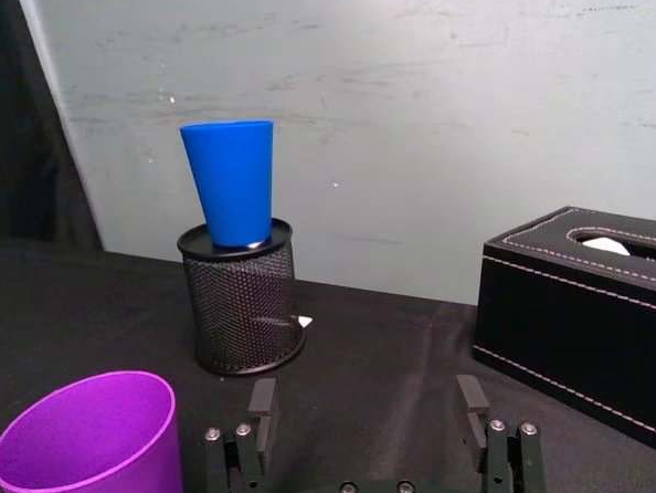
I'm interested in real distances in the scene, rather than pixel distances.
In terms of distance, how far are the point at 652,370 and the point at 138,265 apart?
1.698 feet

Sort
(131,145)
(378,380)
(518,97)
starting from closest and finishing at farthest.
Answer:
(378,380) → (518,97) → (131,145)

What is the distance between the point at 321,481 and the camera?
23.3 cm

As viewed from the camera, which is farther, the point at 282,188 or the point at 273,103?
the point at 282,188

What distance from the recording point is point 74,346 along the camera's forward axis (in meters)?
0.374

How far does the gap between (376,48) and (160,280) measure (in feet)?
1.413

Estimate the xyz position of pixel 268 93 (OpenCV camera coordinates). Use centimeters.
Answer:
(-9.7, -25.1, 71.8)

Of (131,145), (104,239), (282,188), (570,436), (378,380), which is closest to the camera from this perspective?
(570,436)

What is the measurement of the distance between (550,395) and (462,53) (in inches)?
18.08

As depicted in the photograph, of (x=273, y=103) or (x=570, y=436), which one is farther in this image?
(x=273, y=103)

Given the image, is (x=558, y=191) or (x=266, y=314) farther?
(x=558, y=191)

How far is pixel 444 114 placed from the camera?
0.611 metres

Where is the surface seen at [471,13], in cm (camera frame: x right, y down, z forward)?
(18.3, -29.8, 55.4)

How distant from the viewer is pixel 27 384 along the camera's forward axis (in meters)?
0.327

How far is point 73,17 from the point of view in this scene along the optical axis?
841 mm

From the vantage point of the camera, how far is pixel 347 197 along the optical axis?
723mm

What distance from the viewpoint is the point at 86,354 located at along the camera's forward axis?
362 mm

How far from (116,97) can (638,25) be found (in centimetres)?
86.3

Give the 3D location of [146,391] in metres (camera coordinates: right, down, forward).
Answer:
(-0.081, 0.065, 0.193)

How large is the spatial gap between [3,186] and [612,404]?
3.391 ft

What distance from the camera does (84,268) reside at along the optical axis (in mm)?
547

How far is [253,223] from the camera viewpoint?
306 mm

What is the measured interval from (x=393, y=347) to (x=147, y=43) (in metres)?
0.734
